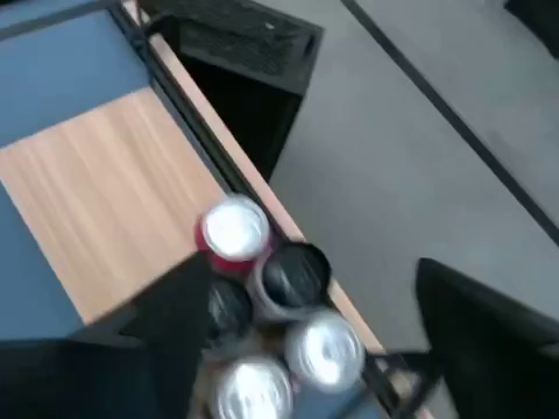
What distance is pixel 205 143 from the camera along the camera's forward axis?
49.2 centimetres

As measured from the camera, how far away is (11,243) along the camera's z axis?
1.404 ft

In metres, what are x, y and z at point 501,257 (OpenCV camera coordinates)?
(0.906, 0.198, 1.526)

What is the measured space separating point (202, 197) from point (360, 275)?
1026 mm

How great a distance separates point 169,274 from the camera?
8.9 cm

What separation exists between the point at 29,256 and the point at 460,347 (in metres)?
0.474

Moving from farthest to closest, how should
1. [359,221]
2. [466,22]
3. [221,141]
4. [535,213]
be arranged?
[466,22]
[535,213]
[359,221]
[221,141]

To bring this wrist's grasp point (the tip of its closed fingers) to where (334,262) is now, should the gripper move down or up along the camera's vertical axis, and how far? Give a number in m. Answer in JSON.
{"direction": "down", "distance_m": 0.172}

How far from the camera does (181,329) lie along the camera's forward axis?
7.6 cm

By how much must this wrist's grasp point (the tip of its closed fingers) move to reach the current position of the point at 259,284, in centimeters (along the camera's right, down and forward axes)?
(-2.6, 3.5, 16.3)

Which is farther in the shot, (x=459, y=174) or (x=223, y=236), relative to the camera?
(x=459, y=174)

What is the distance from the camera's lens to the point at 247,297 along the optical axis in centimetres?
26.9

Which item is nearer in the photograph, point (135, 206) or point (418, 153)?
point (135, 206)

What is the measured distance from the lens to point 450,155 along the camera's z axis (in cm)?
164.4

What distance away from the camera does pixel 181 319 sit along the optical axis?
0.250ft

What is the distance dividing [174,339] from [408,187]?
5.142 feet

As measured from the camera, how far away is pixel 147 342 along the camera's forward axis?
0.061m

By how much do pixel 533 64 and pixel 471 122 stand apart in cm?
62.6

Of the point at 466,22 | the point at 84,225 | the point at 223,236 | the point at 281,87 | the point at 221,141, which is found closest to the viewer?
the point at 223,236

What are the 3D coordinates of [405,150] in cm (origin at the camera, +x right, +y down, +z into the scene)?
(53.6, -25.0, 160.3)

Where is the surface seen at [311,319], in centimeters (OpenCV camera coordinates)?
(2.5, 8.7, 29.9)

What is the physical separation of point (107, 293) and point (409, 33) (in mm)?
1938

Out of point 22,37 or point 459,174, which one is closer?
point 22,37

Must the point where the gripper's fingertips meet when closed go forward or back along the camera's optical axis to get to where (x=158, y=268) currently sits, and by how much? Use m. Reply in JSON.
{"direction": "forward", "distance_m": 0.302}

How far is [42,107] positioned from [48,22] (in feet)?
0.458

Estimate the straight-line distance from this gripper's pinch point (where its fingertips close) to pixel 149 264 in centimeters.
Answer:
34.0

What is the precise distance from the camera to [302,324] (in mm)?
299
